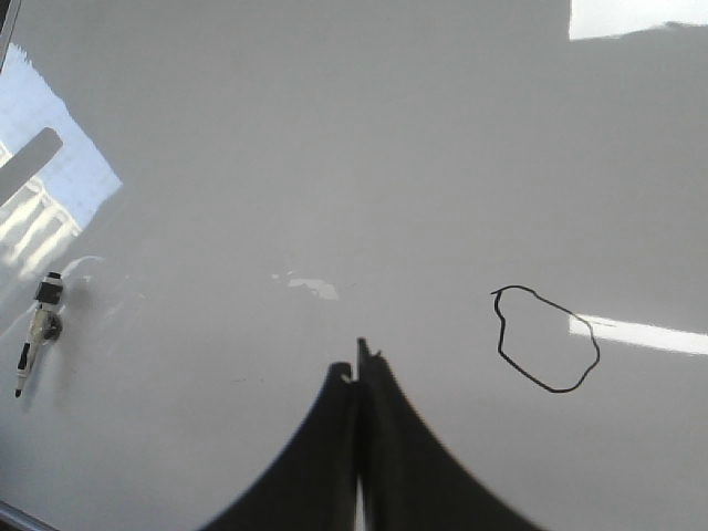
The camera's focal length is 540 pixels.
The marker at pixel <35, 333> sits sixty-one centimetres from the camera.
Point <292, 79> sits fifty-five centimetres from the camera.
Point <376, 278> sits forty-seven centimetres from the camera.
Point <210, 300> sits fifty-four centimetres from the camera.
Point <97, 459> sits fifty-seven centimetres from the camera.
Point <277, 200> sits fifty-three centimetres from the camera.
From the viewpoint of this photo, point <91, 423> is fifty-eight centimetres away.
The range from the camera to point <318, 455> is eight centimetres.
